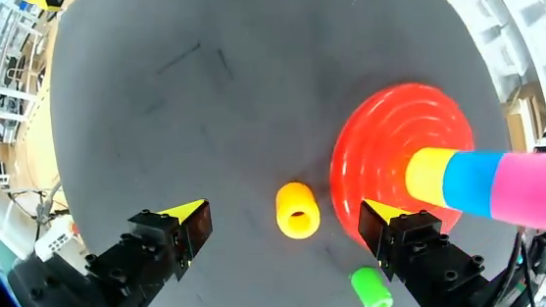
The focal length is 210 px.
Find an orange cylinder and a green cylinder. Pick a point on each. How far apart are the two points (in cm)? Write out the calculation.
Orange cylinder: pixel (297, 209), depth ~ 12.2 cm
Green cylinder: pixel (371, 290), depth ~ 13.7 cm
Offset across the image ~ 11.9 cm
Depth offset = 13.7 - 12.2 = 1.5 cm
Total distance = sqrt(offset across the image**2 + depth offset**2) = sqrt(11.9**2 + 1.5**2) = 12.0 cm
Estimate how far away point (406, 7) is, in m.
0.190
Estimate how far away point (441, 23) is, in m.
0.190
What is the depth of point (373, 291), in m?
0.134
